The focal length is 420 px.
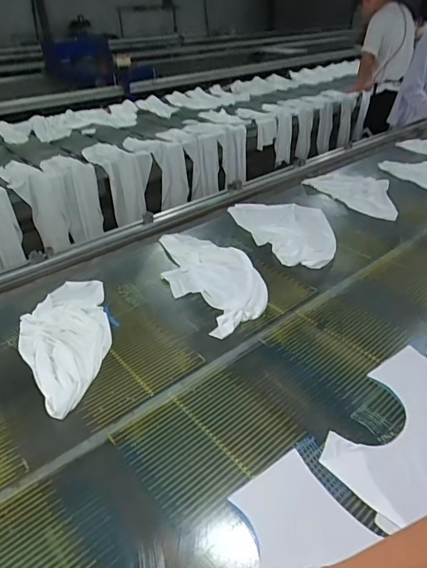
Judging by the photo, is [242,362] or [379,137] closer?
[242,362]

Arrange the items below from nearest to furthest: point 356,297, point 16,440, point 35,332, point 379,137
1. point 16,440
2. point 35,332
3. point 356,297
4. point 379,137

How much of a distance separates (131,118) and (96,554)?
254.2 centimetres

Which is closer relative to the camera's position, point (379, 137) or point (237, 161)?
point (379, 137)

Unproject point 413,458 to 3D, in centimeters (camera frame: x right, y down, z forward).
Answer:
(35.0, 30.7, 73.0)

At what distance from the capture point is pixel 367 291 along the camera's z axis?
1117 millimetres

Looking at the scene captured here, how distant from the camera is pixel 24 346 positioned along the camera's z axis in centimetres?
97.1

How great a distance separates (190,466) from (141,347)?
32.0 cm

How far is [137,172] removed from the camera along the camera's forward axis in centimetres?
210.2

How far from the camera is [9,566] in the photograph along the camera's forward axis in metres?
0.600

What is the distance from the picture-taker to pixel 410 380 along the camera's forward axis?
866mm

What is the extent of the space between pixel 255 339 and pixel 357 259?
0.488m

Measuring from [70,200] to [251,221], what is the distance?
89.1cm

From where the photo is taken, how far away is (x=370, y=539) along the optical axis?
615mm

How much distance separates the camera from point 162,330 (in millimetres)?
1006

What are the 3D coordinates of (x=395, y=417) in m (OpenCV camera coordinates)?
(0.346, 0.254, 0.790)

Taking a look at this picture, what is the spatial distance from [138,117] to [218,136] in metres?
0.736

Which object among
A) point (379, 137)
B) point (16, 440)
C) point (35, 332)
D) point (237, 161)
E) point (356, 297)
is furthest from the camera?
point (237, 161)

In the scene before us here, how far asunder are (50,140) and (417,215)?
202.2cm

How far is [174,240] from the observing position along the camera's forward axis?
4.398 ft

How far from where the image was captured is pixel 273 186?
68.46 inches

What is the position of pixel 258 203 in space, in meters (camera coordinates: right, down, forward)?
(0.164, -0.292, 1.510)
